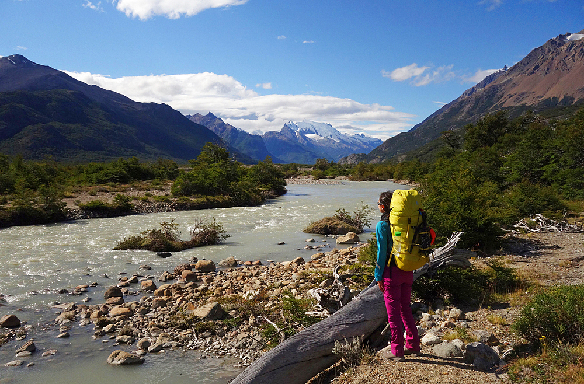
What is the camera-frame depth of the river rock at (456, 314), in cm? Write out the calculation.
Edges: (448, 314), (465, 318)
Actual span parallel to the image plane: about 32.8 cm
Span in pixels = sqrt((465 - 448)^2 + (318 - 314)^2) = 17 px
Focal length: about 310 px
Depth = focal length * actual span / span in pixels = 310 * 32.8 / 17 = 598.1 cm
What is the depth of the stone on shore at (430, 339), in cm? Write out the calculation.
Edges: (421, 341), (441, 341)
Actual span parallel to the image plane: about 32.1 cm
Span in pixels = 441 - 421 = 20 px
Depth = focal length * actual span / span in pixels = 310 * 32.1 / 20 = 497.6 cm
